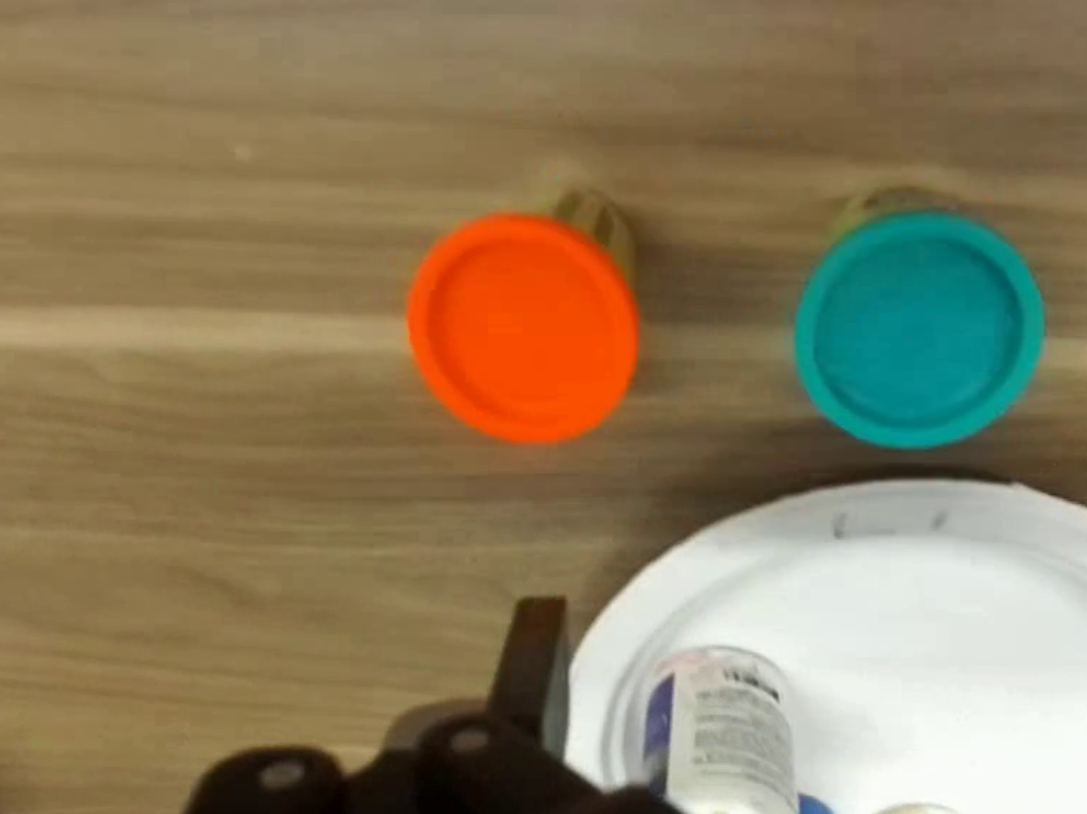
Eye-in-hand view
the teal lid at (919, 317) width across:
5.0 cm
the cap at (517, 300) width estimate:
5.0 cm
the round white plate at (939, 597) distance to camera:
31.4 cm
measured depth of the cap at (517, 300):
22.7 cm
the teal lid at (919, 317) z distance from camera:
22.1 cm
